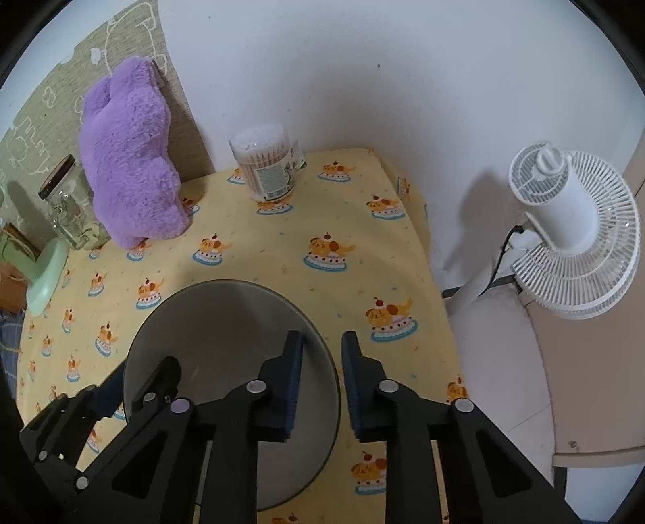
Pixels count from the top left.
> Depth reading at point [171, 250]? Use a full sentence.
The distance between the lens and point [171, 250] is 23.6 cm.
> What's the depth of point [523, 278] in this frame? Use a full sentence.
Point [523, 278] appears at a camera distance of 30.5 cm.
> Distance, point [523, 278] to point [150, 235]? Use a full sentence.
The distance of point [523, 278] from point [150, 235] is about 52.6 cm.
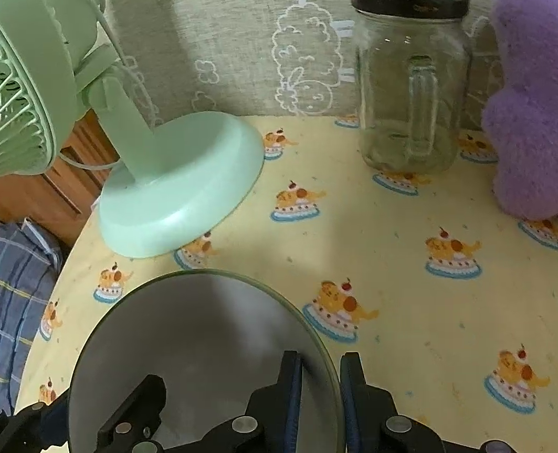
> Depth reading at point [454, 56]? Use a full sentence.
The distance between the lens and point [454, 56] is 14.9 cm.
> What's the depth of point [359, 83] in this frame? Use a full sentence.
Point [359, 83] appears at a camera distance of 19.4 cm.
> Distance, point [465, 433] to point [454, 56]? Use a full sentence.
The distance of point [465, 433] from point [454, 56] is about 20.9 cm.
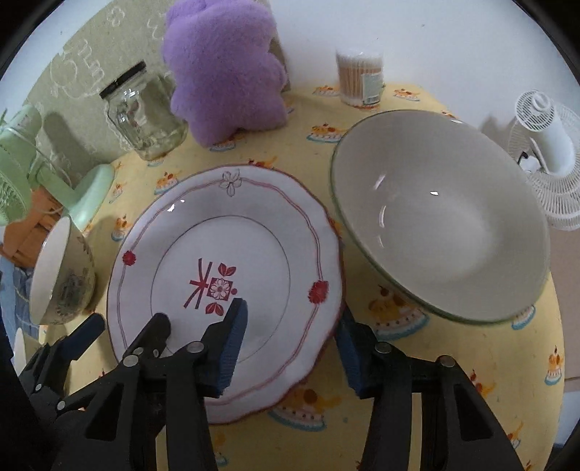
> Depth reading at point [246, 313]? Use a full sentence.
The distance between the lens and point [246, 313] is 11.5 cm.
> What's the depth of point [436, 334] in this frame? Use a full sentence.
Point [436, 334] appears at a camera distance of 11.0 cm.
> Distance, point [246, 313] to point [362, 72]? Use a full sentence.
The distance of point [246, 313] from point [362, 72] is about 26.2 cm.
